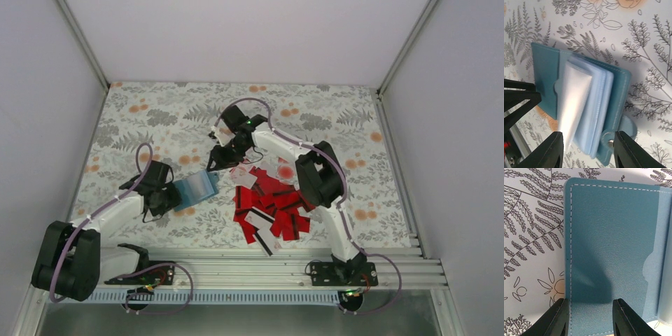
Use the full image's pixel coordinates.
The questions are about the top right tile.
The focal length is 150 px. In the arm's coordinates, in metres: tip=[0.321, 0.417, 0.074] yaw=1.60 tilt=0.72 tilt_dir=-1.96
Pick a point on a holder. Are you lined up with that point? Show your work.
Holder: pixel (544, 73)
Where the gripper would land, going straight down: (633, 111)
Gap right in the picture ~ -0.131 m
Gap up in the picture ~ 0.031 m
Picture right, in the arm's axes = (cos(yaw), sin(yaw)) = (cos(1.60), sin(1.60)) = (-0.029, 1.000)
Picture up, in the arm's axes = (-sin(yaw), cos(yaw)) = (-1.000, -0.029)
Move = gap right * picture right + gap up * picture up = -0.131 * (-0.029, 1.000) + 0.031 * (-1.000, -0.029) = (-0.027, -0.132) m
New position = tip + move = (0.321, 0.417) + (-0.027, -0.132) = (0.294, 0.285) m
Length of the move = sqrt((-0.027)**2 + (-0.132)**2) = 0.135 m
Lined up (within 0.02 m)? 0.135 >= 0.02, so no
